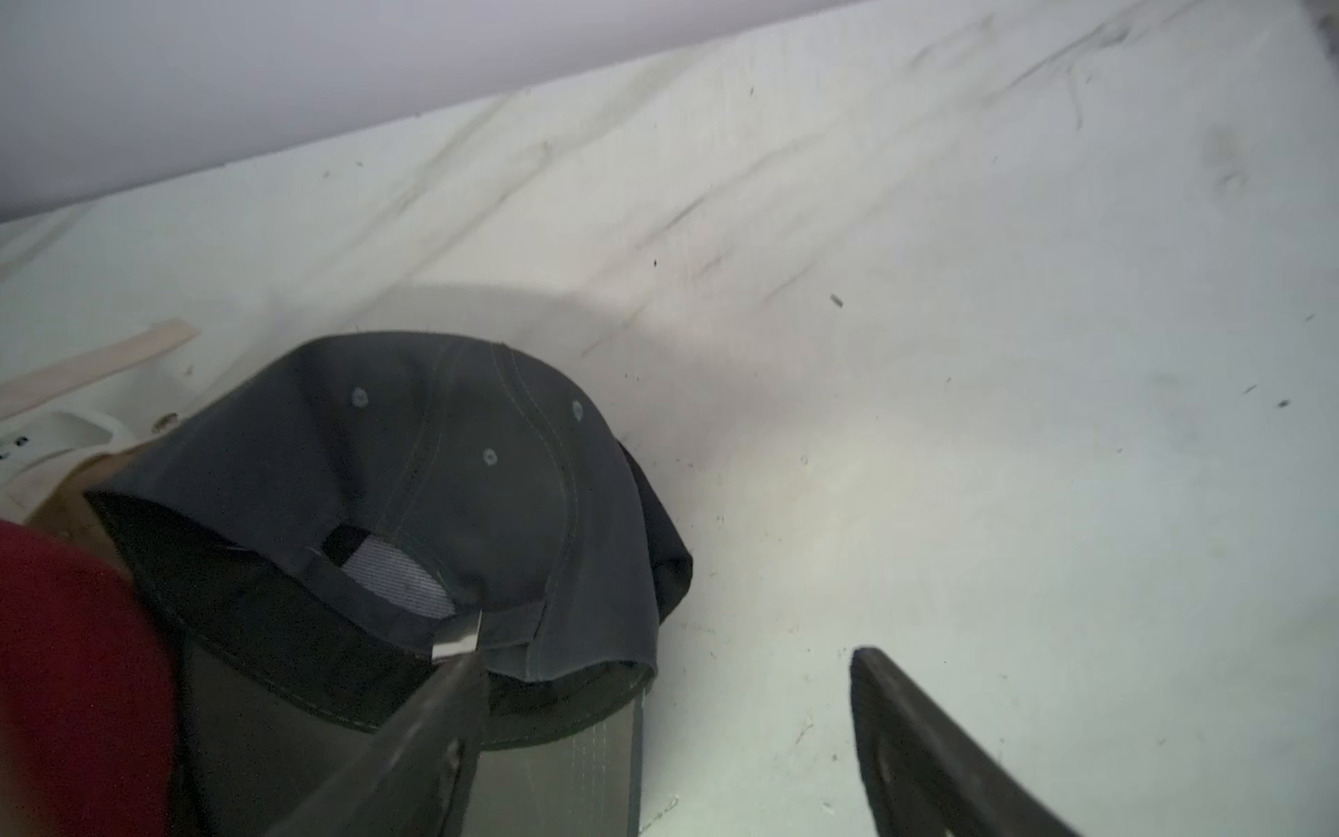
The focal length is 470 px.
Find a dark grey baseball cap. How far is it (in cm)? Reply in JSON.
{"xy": [406, 492], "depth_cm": 22.6}
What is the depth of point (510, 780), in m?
0.175
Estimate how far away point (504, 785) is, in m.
0.176
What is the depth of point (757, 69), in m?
0.284
